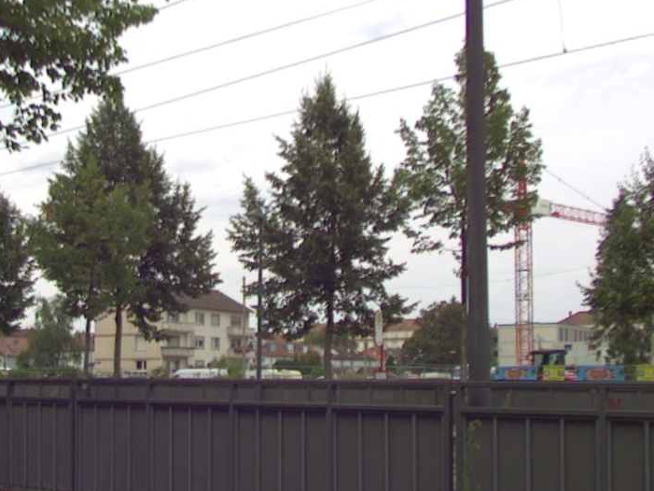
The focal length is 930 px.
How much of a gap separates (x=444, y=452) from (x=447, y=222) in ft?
41.6

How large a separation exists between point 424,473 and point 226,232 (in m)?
28.9

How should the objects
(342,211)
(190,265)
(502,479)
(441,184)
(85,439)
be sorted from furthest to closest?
(190,265) → (342,211) → (441,184) → (85,439) → (502,479)

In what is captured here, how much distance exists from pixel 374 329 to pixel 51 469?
25.0 m

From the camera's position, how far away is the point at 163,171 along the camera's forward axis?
128 ft

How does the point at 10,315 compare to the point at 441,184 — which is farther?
the point at 10,315

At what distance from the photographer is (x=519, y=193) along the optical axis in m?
17.7

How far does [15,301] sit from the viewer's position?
1647 inches

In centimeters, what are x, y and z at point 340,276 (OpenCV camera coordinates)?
(37, 103, 3186)

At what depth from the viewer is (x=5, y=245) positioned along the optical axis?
43.4 m

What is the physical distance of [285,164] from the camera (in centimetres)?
3166

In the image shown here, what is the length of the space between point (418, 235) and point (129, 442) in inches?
489

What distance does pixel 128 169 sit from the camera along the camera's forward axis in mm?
37426

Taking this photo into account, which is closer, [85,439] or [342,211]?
[85,439]

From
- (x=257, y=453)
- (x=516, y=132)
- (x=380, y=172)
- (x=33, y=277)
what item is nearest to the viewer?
(x=257, y=453)

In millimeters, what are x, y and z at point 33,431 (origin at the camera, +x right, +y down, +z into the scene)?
(-2172, 1336, 6622)

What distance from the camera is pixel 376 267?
3336 cm

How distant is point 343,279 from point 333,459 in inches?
1033

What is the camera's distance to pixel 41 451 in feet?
21.5

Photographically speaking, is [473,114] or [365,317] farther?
[365,317]

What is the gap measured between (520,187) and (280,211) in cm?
1519

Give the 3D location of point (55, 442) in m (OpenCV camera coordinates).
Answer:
(-1.96, 1.38, 6.46)

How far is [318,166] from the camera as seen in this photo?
34.8m
